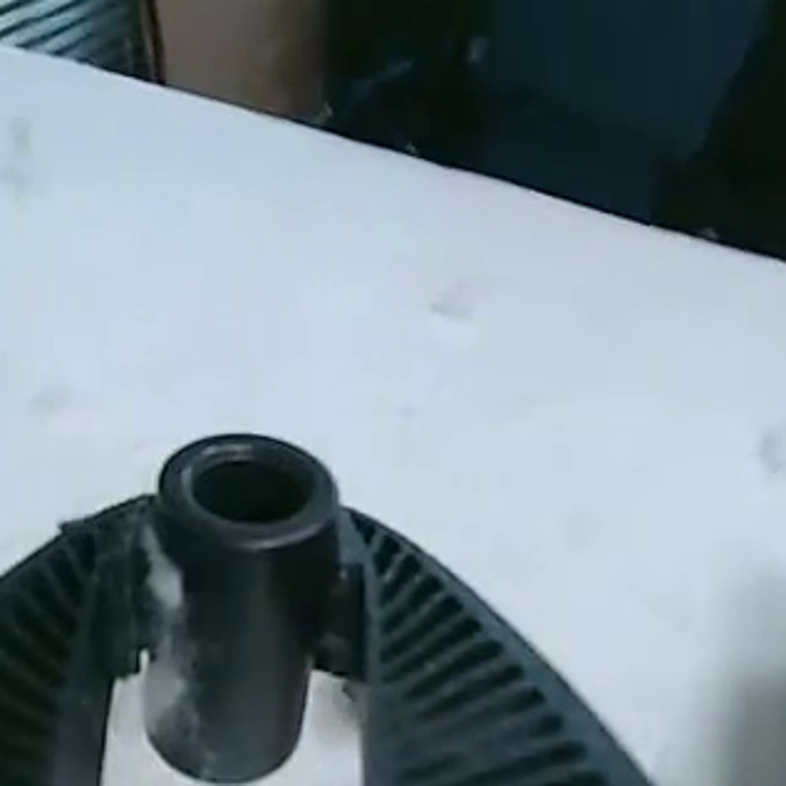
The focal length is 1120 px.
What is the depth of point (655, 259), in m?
0.43
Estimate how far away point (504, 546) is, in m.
0.30
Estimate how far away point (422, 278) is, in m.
0.41
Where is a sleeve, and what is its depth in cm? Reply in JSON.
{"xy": [241, 616], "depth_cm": 11.7}
